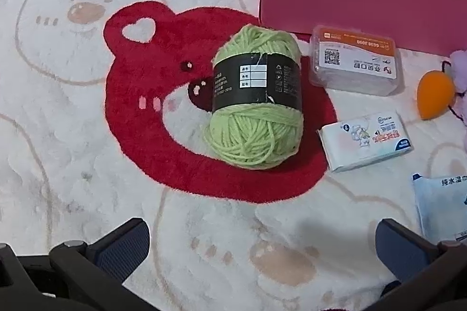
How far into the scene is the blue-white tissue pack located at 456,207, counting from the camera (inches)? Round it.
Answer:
approximately 11 inches
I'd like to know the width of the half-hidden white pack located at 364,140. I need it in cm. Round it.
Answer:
approximately 4 centimeters
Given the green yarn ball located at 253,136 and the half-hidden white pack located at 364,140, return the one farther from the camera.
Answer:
the half-hidden white pack
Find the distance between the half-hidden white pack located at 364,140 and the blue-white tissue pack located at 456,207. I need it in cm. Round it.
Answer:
approximately 11 centimeters
